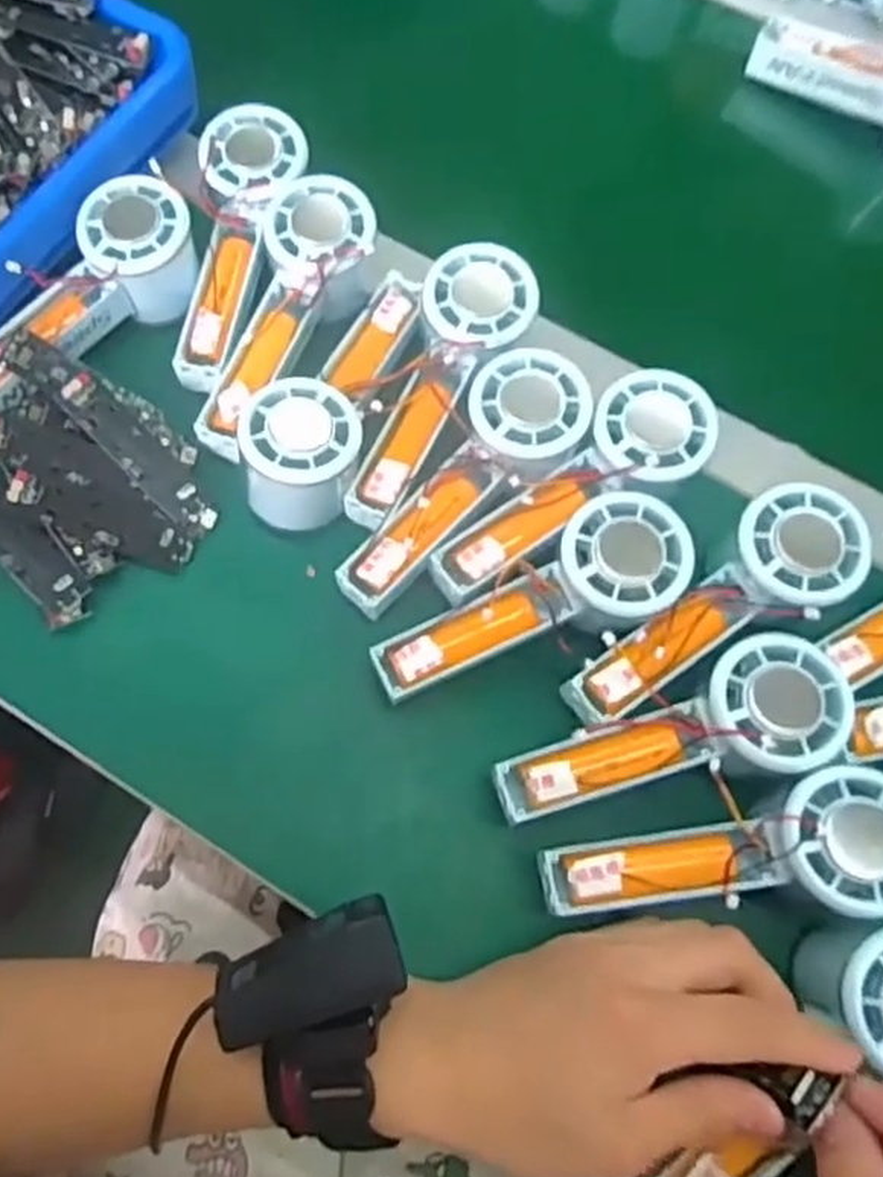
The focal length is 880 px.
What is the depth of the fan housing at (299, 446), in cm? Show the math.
Endpoints: (299, 377), (299, 534)
Real size ≈ 7.8 cm
Apparent size = 534 − 377 = 157 px
Depth = focal length × real size ÷ apparent size = 880 × 7.8 ÷ 157 = 43.7 cm
